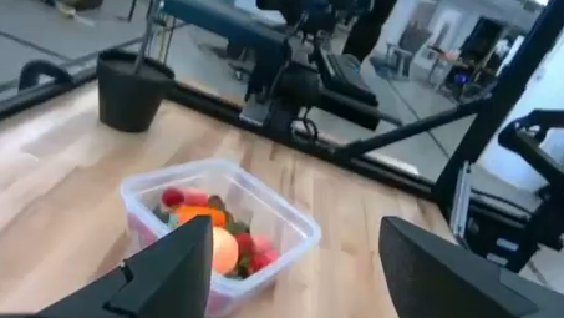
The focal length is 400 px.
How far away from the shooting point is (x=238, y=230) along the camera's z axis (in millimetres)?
436

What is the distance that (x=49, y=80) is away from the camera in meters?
0.62

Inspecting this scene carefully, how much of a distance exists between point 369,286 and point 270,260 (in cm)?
15.1

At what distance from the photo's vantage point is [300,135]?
2.687 feet

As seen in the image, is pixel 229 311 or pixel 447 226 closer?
pixel 229 311

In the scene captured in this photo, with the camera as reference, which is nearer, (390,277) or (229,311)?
(390,277)

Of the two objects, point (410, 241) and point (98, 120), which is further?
point (98, 120)

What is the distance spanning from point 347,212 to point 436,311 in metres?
0.58

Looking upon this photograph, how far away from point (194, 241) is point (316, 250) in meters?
0.46

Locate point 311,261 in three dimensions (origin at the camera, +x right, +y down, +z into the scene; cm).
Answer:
(3.7, 12.8, 50.7)

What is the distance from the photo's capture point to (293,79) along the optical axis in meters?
0.76

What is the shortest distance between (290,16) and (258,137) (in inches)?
9.81

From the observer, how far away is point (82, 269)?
35.5 centimetres

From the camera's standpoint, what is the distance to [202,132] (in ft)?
2.31

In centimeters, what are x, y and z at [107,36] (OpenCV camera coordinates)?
(-150.7, -105.4, 339.9)

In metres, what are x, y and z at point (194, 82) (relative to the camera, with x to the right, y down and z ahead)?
(-0.191, -0.165, 0.872)

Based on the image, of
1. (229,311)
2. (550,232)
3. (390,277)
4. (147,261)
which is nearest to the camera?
(147,261)

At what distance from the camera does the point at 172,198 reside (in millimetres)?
425

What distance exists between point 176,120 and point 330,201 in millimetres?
303

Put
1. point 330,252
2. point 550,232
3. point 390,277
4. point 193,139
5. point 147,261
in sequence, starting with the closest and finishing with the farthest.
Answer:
point 147,261
point 390,277
point 330,252
point 193,139
point 550,232

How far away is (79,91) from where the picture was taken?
25.68 inches

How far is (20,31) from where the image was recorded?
109.35 inches
